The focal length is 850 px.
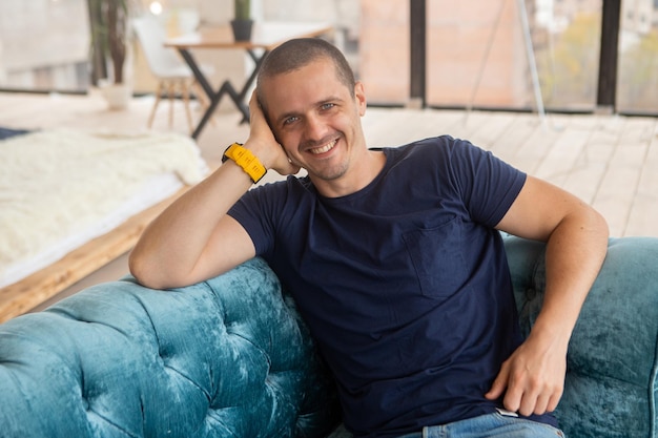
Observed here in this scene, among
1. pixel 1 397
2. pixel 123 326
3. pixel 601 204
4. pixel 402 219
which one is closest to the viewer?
pixel 1 397

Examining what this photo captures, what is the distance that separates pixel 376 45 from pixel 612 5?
1696mm

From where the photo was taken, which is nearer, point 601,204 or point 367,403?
point 367,403

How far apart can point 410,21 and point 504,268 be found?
478 centimetres

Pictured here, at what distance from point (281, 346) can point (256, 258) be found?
197mm

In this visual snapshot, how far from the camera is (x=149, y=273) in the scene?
1600 mm

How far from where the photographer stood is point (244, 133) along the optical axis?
6039 mm

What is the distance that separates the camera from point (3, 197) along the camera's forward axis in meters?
3.36

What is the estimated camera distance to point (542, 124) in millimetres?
5738

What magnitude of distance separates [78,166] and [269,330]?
2.36m

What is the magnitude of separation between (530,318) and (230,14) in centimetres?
550

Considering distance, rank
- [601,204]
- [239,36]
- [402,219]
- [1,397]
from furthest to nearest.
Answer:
[239,36]
[601,204]
[402,219]
[1,397]

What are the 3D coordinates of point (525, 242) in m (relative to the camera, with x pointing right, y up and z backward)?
(0.43, -0.05, -1.84)

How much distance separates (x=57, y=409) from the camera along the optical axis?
1.26 metres

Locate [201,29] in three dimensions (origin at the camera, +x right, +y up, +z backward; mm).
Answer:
(-952, 1411, -6309)

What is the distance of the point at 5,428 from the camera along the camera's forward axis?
1188mm

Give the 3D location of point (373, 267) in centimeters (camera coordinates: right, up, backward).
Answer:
(9, -10, -170)

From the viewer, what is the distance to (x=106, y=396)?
136 centimetres

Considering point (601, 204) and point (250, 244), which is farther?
point (601, 204)

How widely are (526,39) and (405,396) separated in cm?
436

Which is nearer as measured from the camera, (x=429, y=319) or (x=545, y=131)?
(x=429, y=319)

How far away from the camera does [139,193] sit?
150 inches

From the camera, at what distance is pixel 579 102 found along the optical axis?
598 cm
